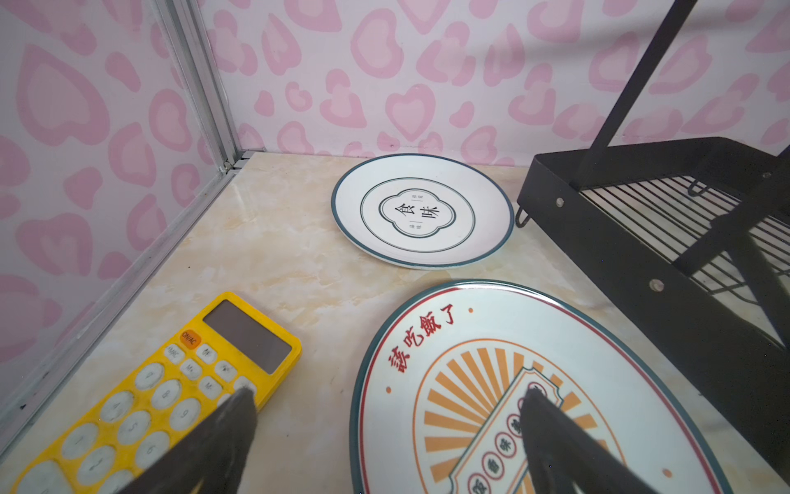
Compute the lateral displacement of the yellow calculator from the center of the fingertips.

Roughly 10.3 cm left.

Along the approach vector, what's the offset from the TCP to the yellow calculator?

8.0 cm.

